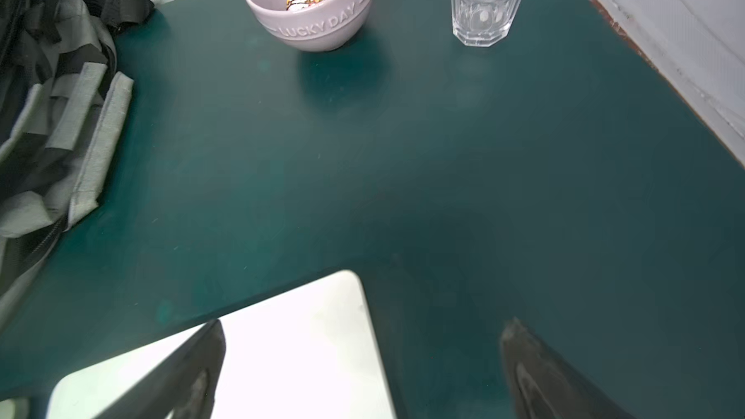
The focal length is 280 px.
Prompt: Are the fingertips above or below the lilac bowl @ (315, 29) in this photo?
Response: below

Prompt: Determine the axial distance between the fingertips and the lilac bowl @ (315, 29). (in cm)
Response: 19.5

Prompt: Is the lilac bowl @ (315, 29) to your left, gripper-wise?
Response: yes

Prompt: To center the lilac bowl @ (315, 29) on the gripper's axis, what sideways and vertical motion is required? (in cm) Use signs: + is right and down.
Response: -3.4, -8.9

